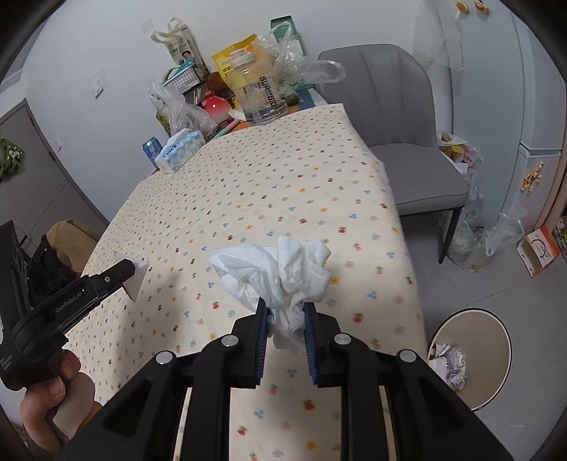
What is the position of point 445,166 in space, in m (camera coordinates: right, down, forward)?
(0.603, -0.286, 0.608)

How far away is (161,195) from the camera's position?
453 millimetres

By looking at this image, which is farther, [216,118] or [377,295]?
[216,118]

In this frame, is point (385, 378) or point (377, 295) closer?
point (385, 378)

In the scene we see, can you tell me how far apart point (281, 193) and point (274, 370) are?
21.1cm

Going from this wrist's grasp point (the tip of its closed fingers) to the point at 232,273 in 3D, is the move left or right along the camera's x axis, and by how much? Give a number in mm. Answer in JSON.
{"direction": "left", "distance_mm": 29}

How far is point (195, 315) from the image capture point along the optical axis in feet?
0.660

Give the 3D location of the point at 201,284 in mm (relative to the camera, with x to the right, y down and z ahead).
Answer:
(-91, 45, 226)

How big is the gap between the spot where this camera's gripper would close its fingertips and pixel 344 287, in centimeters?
6.3

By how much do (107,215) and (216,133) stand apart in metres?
1.569

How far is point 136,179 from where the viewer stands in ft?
3.866

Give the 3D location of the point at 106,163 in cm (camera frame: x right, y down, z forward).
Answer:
(-122.5, -55.4, 105.9)

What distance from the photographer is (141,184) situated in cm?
62.8

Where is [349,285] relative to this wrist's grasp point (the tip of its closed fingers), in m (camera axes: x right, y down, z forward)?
(0.052, -0.002, 0.040)

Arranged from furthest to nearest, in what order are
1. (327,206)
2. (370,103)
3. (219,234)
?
1. (370,103)
2. (219,234)
3. (327,206)

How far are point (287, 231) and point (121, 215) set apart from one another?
57.0 cm

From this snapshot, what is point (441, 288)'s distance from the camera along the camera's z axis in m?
0.764

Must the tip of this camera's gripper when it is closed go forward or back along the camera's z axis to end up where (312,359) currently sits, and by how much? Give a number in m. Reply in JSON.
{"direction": "back", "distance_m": 0.054}

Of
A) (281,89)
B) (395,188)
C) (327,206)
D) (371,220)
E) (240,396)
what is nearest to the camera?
(240,396)

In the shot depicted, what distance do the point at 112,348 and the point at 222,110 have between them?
763 mm

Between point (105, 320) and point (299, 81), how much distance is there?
70.1cm

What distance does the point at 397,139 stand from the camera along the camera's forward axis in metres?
0.790

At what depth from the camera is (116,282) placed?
0.152 metres

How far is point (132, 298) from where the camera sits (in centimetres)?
19.1

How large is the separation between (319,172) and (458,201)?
590mm

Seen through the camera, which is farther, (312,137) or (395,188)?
(395,188)

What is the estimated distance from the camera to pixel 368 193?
22.8cm
